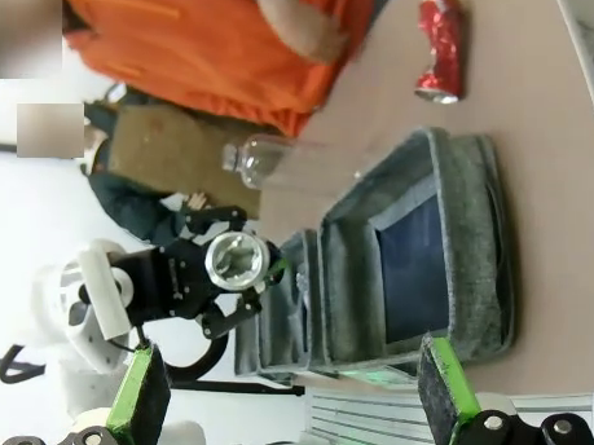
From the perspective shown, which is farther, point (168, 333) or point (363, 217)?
point (168, 333)

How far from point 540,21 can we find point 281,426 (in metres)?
1.538

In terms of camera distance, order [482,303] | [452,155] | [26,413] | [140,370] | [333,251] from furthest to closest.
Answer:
[26,413], [333,251], [452,155], [482,303], [140,370]

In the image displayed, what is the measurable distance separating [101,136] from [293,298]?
45.38 inches

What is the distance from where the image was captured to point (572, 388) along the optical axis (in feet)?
1.020

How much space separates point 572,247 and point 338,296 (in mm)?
354

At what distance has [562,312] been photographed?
0.339 meters

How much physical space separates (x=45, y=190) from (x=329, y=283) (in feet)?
4.743

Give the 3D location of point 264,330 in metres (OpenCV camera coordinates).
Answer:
(-0.064, 0.216, 0.928)

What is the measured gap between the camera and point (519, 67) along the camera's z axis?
414mm

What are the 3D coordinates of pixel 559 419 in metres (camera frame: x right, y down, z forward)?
(0.060, 0.045, 0.089)

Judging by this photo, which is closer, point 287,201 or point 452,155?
point 452,155

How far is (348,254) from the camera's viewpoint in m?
0.664

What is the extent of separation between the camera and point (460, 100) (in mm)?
514

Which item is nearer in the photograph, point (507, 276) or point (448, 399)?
point (448, 399)

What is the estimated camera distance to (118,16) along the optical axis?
0.872 metres

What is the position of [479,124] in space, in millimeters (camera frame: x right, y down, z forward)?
(197, -105, 477)

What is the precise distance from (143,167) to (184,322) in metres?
0.556

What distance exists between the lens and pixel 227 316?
455 mm

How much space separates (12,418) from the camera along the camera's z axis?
1.391 meters

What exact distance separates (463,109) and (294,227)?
2.123 ft

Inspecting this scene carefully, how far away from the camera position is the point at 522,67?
0.410 meters

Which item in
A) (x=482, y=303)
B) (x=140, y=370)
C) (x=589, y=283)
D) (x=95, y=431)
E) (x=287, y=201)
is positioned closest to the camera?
(x=95, y=431)
